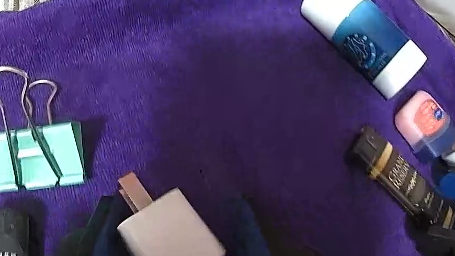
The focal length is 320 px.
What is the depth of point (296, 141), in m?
0.147
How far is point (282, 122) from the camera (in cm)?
15.0
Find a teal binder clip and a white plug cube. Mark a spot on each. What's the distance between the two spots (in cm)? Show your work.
Teal binder clip: at (33, 157), depth ≈ 12.0 cm
White plug cube: at (167, 238), depth ≈ 9.8 cm
Gap in the image plane ≈ 6.0 cm
Depth gap = 12.0 − 9.8 = 2.2 cm
Straight-line distance = √(gap in the image plane² + depth gap²) = √(6.0² + 2.2²) = 6.4 cm
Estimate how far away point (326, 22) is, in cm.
16.3
